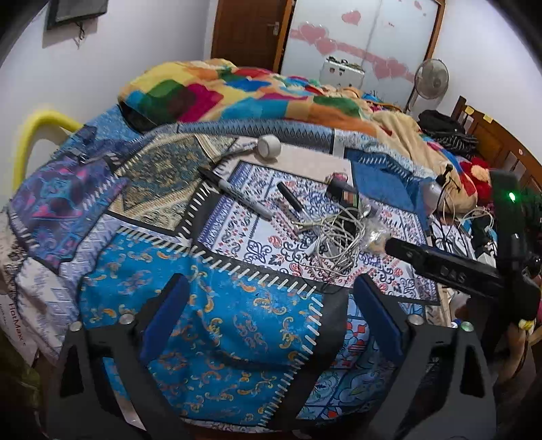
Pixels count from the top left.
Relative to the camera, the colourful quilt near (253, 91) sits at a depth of 0.557 m.
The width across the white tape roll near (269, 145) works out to 0.040 m.
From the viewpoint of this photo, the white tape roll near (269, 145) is 0.303 m away.
